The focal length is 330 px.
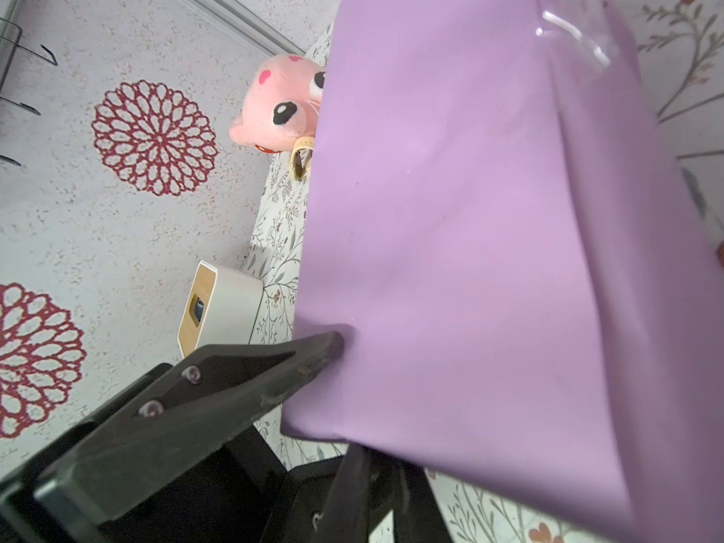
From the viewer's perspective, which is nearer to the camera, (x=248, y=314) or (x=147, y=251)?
(x=248, y=314)

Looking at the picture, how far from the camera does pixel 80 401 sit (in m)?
0.528

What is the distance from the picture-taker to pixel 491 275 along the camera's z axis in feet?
0.244

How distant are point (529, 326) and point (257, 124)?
14.59 inches

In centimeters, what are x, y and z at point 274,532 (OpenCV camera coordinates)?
(-3.6, 10.1, 13.8)

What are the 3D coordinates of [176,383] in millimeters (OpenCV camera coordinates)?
(-66, 38, 123)

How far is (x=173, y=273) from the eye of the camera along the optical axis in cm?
58.2

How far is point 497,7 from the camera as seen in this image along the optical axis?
0.089m

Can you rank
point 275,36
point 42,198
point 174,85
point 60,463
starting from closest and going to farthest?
point 60,463 → point 42,198 → point 174,85 → point 275,36

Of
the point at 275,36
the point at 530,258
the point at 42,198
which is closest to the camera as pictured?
the point at 530,258

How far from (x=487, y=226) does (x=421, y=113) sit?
0.174 ft

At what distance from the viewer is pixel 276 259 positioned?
43.3 centimetres

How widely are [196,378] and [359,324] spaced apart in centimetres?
6.8

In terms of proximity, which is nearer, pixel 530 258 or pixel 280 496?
pixel 530 258

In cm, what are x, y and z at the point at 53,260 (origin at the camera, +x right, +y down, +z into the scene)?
(-44.3, -1.5, 50.2)

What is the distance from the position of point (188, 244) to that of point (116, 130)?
18.8 cm

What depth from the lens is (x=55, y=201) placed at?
1.637ft

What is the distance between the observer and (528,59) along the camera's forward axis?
77 millimetres

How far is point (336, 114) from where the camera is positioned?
0.161 meters

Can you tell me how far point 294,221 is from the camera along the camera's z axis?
41.5cm

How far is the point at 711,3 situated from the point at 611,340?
143 millimetres

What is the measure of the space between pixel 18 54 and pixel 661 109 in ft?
2.309

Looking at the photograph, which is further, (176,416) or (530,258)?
(176,416)
